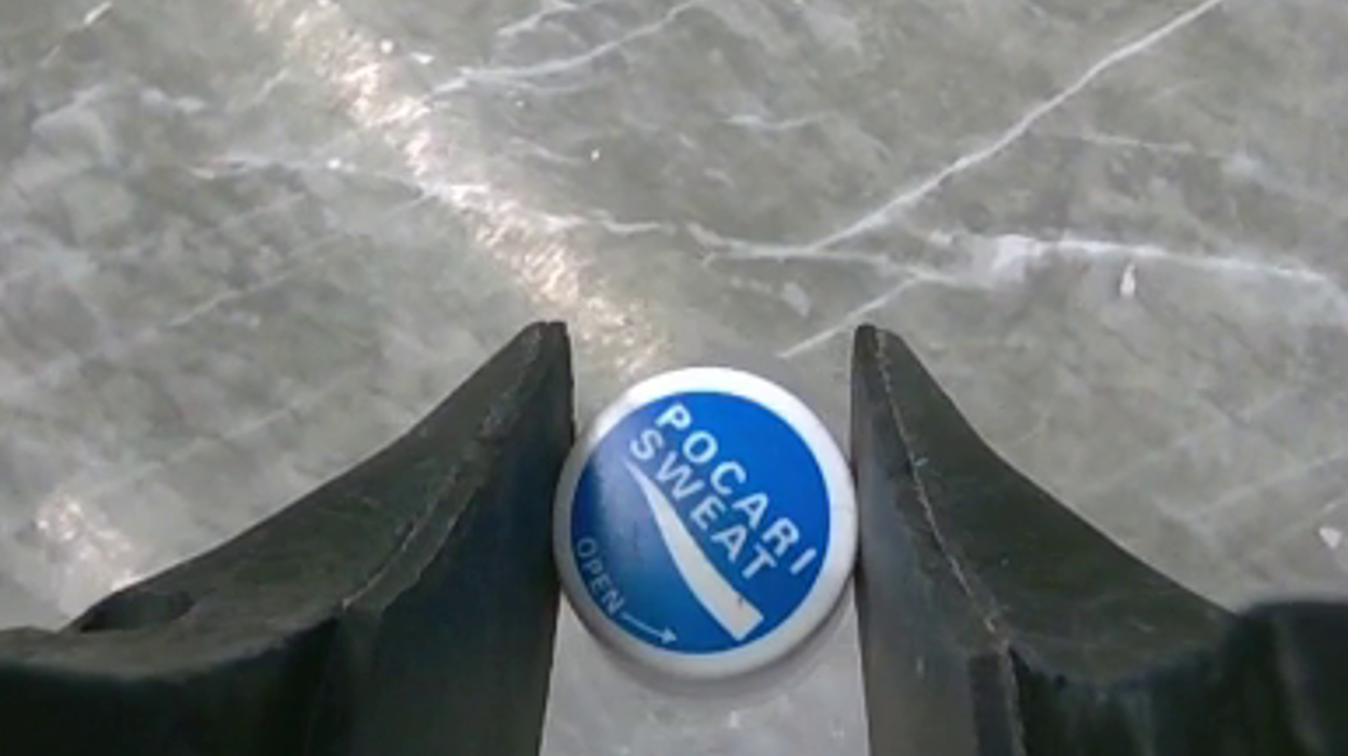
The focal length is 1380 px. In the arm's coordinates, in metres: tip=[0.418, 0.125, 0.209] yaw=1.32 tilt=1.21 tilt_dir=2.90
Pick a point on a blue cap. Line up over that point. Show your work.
Blue cap: pixel (705, 512)
Spot straight below the gripper: (708, 362)
Error right in the image ≈ 0.000 m
Error up in the image ≈ -0.017 m
Image right, in the arm's axes = (cos(yaw), sin(yaw)) = (cos(1.32), sin(1.32)) = (0.248, 0.969)
Image up, in the arm's axes = (-sin(yaw), cos(yaw)) = (-0.969, 0.248)
Move = error right · image right + error up · image up = 0.000 · (0.248, 0.969) + (-0.017) · (-0.969, 0.248) = (0.016, -0.004) m
Goal = tip + move = (0.418, 0.125) + (0.016, -0.004) = (0.434, 0.121) m
Distance to move = √(0.016² + (-0.004)²) = 0.016 m
Lined up already (within 0.02 m)? 0.016 < 0.02, so yes
